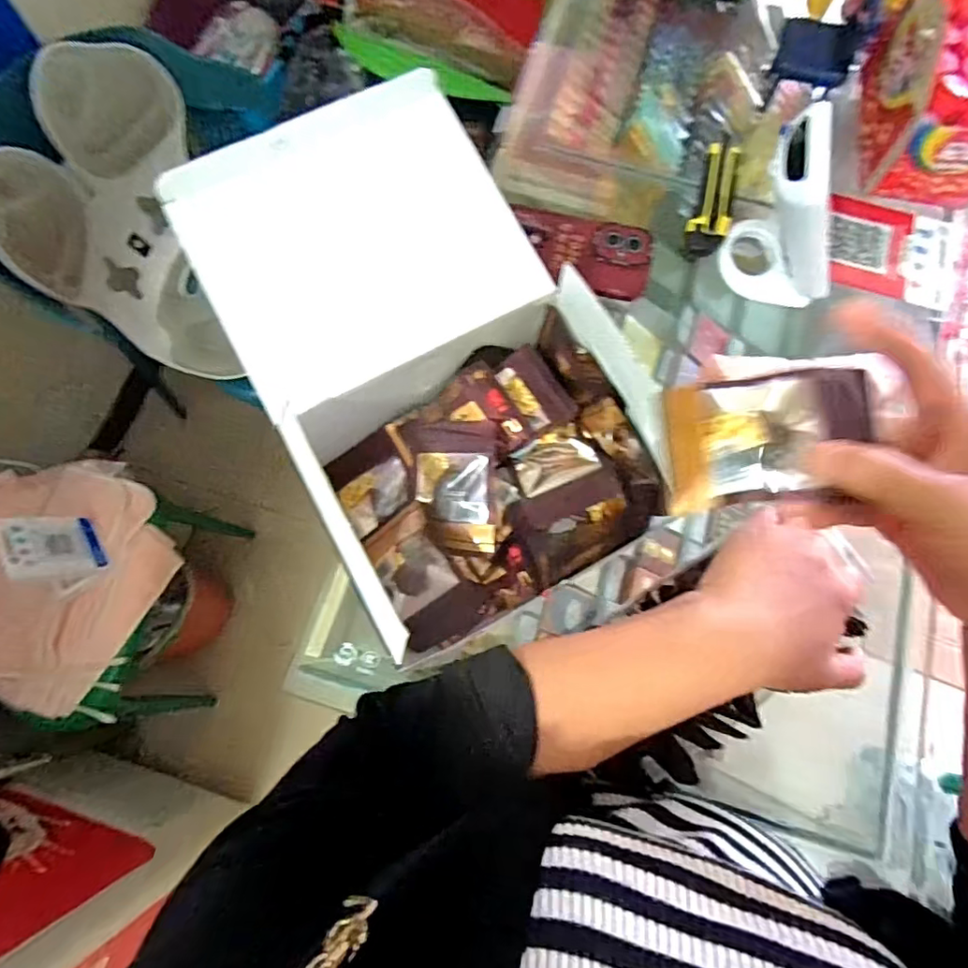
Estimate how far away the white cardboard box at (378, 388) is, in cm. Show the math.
Edge pixels: (314, 111), (575, 631)
True size: about 48.2 cm
Size in the image = sqrt((575 - 314)^2 + (631 - 111)^2) = 582 px
Focal length: about 560 px
Depth = focal length * true size / size in the image = 560 * 48.2 / 582 = 46.4 cm
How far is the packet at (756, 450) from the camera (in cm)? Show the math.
Edge pixels: (667, 452), (874, 421)
True size: about 11.1 cm
Size in the image = sqrt((874 - 667)^2 + (452 - 421)^2) = 209 px
Depth = focal length * true size / size in the image = 560 * 11.1 / 209 = 29.7 cm
